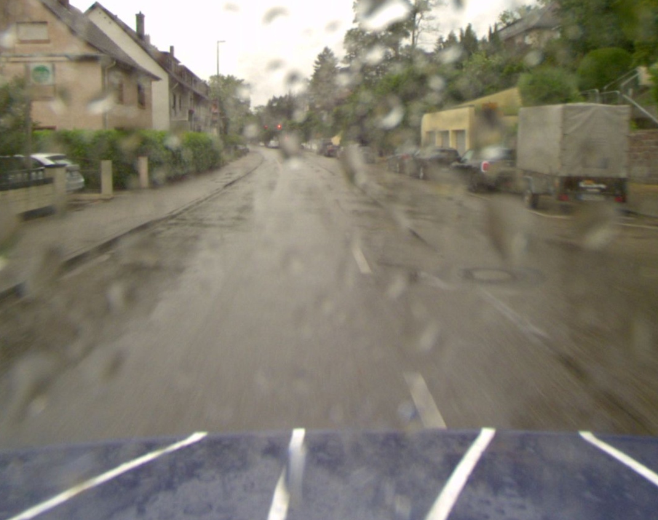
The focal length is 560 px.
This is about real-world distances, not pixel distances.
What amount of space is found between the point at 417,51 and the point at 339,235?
52850 millimetres

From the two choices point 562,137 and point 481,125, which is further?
point 481,125

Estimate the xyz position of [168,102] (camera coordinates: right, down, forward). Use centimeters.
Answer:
(-1293, -1253, 4264)

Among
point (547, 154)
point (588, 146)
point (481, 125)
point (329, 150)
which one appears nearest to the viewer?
point (588, 146)

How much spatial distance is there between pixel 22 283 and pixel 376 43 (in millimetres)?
58118

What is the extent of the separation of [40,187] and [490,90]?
38016 millimetres

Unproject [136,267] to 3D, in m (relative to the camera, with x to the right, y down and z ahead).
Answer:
(-2.78, 0.07, 8.06)

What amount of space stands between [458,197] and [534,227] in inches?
247

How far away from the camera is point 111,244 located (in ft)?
31.1

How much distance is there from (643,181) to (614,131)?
7.44m

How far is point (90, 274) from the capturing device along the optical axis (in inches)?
301

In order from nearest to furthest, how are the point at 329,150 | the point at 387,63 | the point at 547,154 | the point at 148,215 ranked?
the point at 547,154
the point at 148,215
the point at 387,63
the point at 329,150

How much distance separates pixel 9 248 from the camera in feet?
29.4

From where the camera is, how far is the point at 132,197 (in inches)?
673

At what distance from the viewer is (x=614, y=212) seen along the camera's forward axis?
39.2 feet

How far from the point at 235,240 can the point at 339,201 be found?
7135mm

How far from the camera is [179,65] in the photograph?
1895 inches

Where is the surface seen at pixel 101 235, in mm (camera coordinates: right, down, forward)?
(-4307, -487, 10451)

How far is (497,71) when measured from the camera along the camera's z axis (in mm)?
42717

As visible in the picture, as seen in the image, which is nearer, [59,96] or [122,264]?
[122,264]

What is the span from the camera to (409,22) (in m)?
57.6

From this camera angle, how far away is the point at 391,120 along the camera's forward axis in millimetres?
50246

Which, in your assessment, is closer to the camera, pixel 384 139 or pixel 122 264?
pixel 122 264
